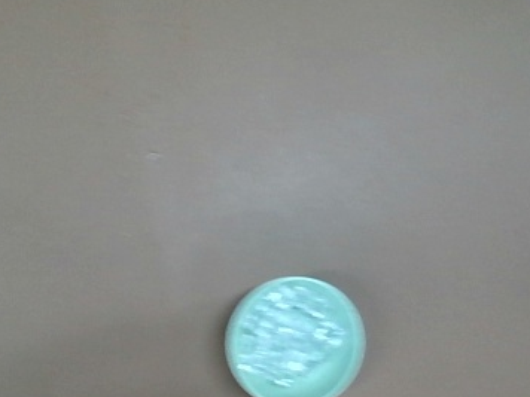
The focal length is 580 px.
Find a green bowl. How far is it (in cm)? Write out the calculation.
Location: (326, 311)
Endpoints: (225, 342), (364, 342)
Size in the image = 364 - 225 = 139 px
Real size ≈ 14.1 cm
Depth = focal length × real size / size in the image = 580 × 14.1 / 139 = 58.8 cm
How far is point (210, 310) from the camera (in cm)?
62.0
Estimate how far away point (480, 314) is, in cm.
66.4
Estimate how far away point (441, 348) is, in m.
0.66
